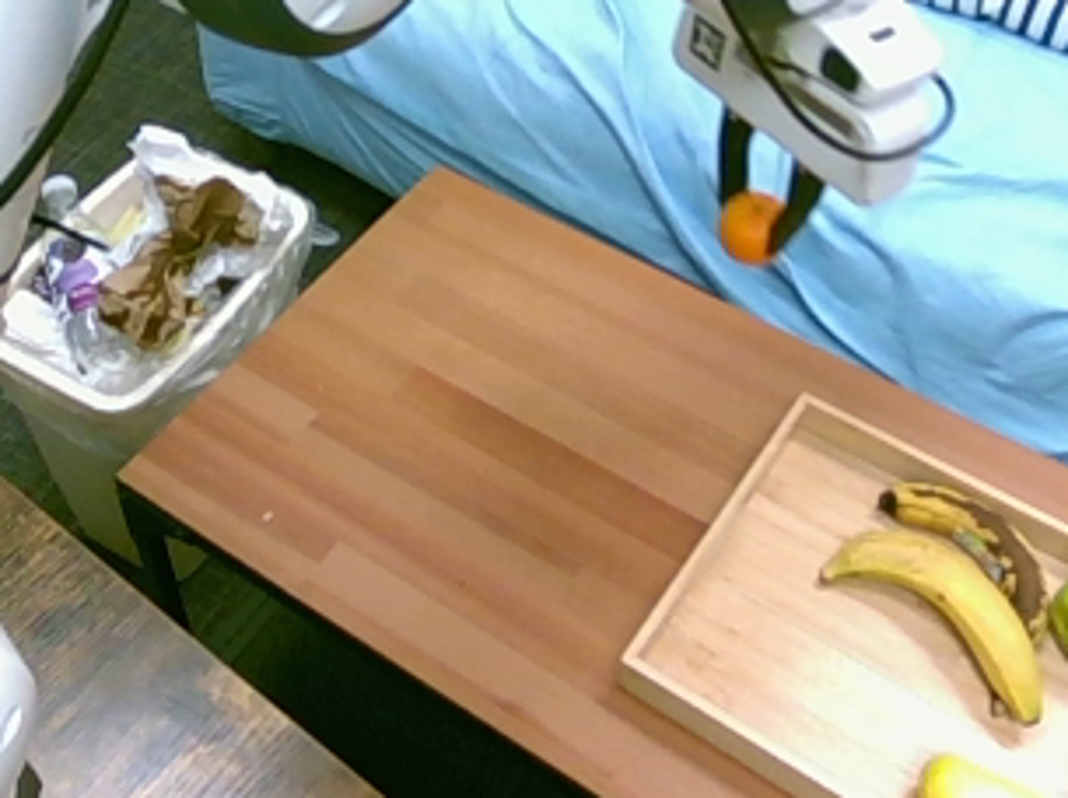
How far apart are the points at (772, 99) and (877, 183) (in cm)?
9.7
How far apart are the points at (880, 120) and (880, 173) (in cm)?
3.9
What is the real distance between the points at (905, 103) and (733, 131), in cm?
15.4
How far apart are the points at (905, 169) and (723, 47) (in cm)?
15.3
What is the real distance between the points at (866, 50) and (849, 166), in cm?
8.4
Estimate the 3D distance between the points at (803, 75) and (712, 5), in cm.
14.6
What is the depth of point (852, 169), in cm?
90.9
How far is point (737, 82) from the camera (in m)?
0.976
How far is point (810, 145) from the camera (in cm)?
93.5
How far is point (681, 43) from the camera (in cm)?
101.3
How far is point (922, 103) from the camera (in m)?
0.883
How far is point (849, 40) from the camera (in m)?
0.862
